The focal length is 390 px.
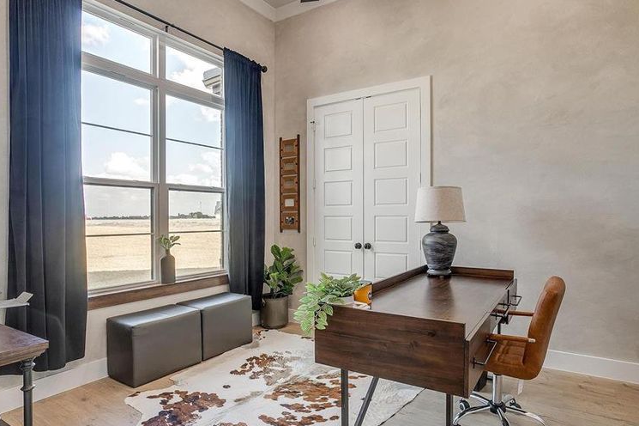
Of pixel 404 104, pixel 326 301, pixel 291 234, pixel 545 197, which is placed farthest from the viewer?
pixel 291 234

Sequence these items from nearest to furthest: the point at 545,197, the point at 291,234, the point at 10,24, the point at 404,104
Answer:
the point at 10,24 < the point at 545,197 < the point at 404,104 < the point at 291,234

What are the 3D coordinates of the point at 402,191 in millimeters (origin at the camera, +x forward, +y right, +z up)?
(3822, 837, 218)

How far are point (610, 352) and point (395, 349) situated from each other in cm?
241

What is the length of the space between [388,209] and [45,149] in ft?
9.32

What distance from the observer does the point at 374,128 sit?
13.2 ft

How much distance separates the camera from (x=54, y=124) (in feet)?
9.08

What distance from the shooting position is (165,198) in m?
3.64

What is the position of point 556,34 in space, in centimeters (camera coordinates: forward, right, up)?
(307, 194, 146)

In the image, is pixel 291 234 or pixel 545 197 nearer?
pixel 545 197

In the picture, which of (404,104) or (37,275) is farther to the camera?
(404,104)

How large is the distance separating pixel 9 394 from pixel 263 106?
136 inches

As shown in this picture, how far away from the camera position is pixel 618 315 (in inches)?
112

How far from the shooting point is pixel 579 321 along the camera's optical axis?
117 inches

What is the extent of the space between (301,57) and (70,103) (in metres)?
2.54

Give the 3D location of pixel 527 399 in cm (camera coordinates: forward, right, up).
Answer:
(257, 143, -128)

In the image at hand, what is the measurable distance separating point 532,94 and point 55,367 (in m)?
4.16

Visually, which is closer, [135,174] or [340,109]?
[135,174]

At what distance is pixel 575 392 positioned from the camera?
2658 millimetres

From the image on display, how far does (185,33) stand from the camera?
3.75 m

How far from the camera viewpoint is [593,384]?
2.77 metres

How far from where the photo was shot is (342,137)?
4.24 m

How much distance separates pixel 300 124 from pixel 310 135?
22cm
